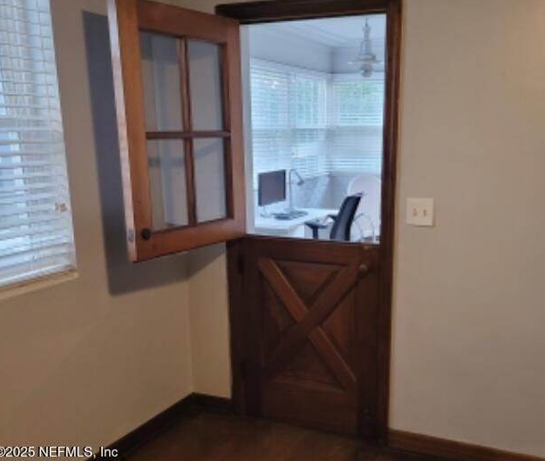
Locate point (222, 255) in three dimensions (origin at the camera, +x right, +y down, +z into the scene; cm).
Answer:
(-26, 13, 264)

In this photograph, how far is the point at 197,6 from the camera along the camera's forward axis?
2461 mm

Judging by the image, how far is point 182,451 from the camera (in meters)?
2.43

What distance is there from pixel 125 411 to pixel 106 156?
1.19m

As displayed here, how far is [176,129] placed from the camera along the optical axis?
2.12 m

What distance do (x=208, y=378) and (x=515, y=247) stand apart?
1.70m

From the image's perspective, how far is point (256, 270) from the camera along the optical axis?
259cm

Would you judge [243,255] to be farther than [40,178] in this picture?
Yes

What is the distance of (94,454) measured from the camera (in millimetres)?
2239

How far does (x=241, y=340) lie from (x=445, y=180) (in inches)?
51.4

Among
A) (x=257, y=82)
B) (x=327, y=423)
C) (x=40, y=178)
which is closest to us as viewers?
(x=40, y=178)

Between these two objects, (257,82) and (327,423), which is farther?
(257,82)

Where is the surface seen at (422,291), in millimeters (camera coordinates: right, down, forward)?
(663, 271, 2260)

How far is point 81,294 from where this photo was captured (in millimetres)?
2120

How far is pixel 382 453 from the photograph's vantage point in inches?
94.3

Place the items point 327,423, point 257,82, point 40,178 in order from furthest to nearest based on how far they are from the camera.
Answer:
point 257,82 → point 327,423 → point 40,178

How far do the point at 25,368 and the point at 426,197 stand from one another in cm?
173

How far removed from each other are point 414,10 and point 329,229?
8.35 ft

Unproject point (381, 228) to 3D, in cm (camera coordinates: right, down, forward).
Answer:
(49, -1, 228)

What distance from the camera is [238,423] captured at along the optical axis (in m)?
2.67

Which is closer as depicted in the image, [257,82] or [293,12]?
[293,12]

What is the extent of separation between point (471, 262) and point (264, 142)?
2848 millimetres

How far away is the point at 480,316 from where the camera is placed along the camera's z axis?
218 cm
